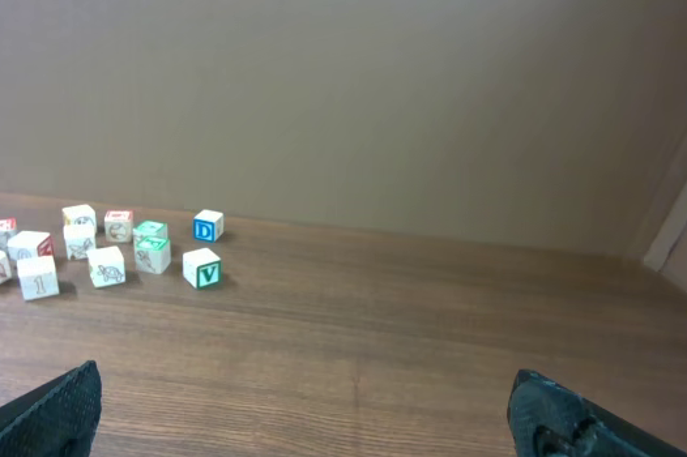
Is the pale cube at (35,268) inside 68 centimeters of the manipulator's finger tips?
yes
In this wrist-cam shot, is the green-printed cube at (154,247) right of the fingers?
no
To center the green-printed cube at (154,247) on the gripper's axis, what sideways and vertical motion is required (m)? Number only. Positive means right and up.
[-0.164, -0.130]
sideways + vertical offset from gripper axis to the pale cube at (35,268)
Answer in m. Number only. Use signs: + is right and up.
[-0.257, -0.124]
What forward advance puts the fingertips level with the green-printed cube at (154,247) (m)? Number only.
0.333
